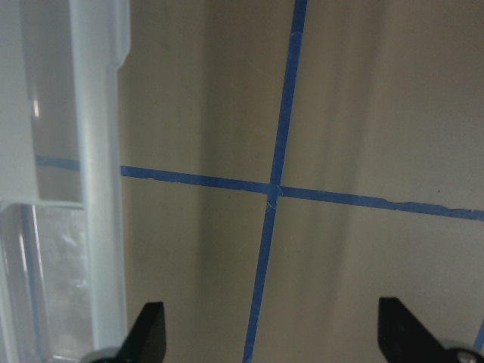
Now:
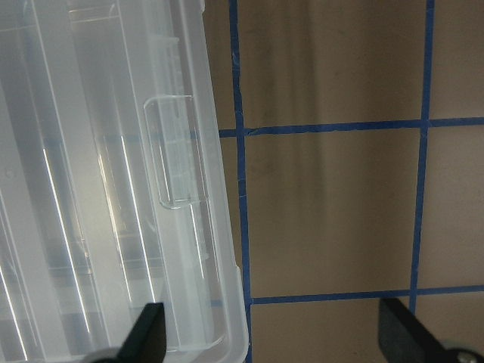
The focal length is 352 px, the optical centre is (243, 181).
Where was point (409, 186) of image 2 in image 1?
[246, 265]
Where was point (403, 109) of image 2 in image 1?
[245, 166]
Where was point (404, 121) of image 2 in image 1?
[245, 182]
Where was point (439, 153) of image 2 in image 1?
[291, 231]
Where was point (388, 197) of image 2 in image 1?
[217, 273]
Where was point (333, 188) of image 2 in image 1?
[145, 250]
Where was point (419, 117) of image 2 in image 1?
[268, 181]
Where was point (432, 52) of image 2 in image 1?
[293, 95]
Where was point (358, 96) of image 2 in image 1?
[183, 138]
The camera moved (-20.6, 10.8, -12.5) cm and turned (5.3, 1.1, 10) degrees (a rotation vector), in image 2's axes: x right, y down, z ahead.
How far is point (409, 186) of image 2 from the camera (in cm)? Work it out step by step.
Same point in image 1: (246, 265)
Lens distortion: small
With the camera's turn undone = (246, 265) rotated by (-5.3, -1.1, -10) degrees = (257, 299)
Parallax in x = 257 - 409 = -152 px
Pixels from centre = 257 - 243 = 14 px
Depth = (focal length * move right - pixels from centre * move ahead) / parallax = (352 * (-20.6) - 14 * (-12.5)) / (-152) = (-7251.2 - (-175)) / (-152) = -7076.2 / (-152) = 46.6 cm
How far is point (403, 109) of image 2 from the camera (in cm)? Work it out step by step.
Same point in image 1: (245, 166)
Lens distortion: small
With the camera's turn undone = (245, 166) rotated by (-5.3, -1.1, -10) degrees = (238, 199)
Parallax in x = 238 - 403 = -165 px
Pixels from centre = 238 - 243 = -5 px
Depth = (focal length * move right - pixels from centre * move ahead) / parallax = (352 * (-20.6) - (-5) * (-12.5)) / (-165) = (-7251.2 - 62.5) / (-165) = -7313.7 / (-165) = 44.3 cm
